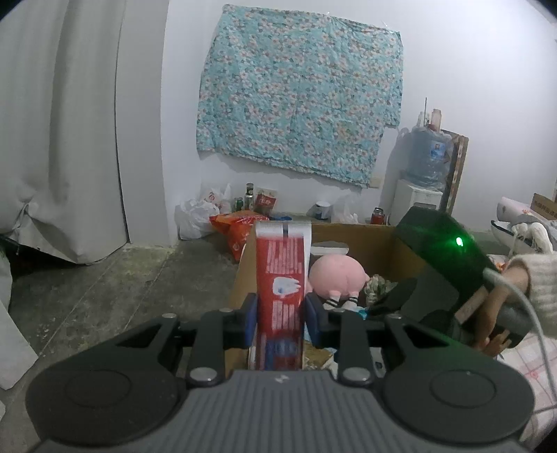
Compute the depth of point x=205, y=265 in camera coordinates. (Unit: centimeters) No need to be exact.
111 cm.
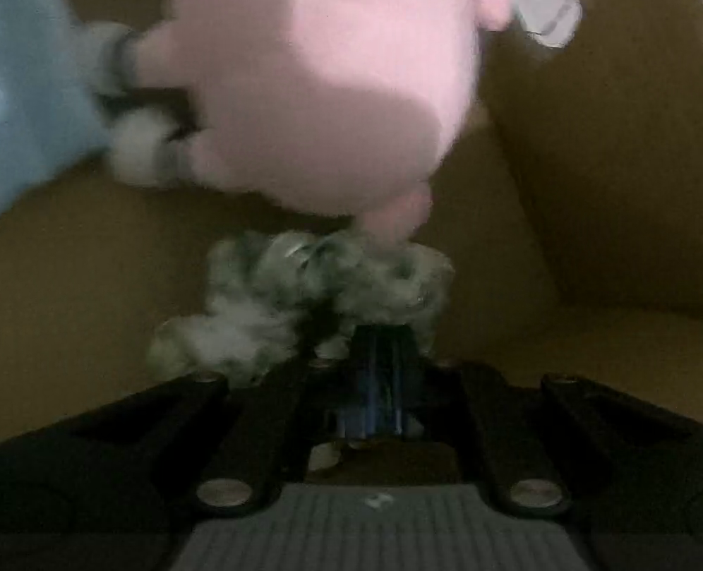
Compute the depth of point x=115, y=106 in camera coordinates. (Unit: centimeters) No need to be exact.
16 cm.
